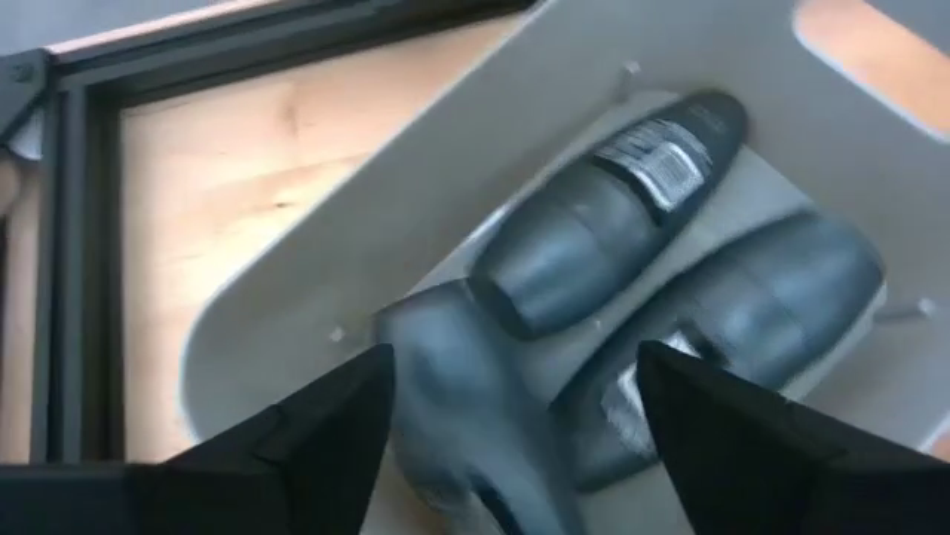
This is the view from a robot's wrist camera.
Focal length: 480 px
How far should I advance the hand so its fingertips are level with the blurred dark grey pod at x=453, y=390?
12 mm.
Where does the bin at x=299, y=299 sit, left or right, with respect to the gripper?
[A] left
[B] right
[A] left
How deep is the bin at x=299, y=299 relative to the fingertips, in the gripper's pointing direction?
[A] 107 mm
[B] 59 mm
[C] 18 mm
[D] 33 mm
[C] 18 mm
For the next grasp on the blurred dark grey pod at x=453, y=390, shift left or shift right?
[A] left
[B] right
[A] left
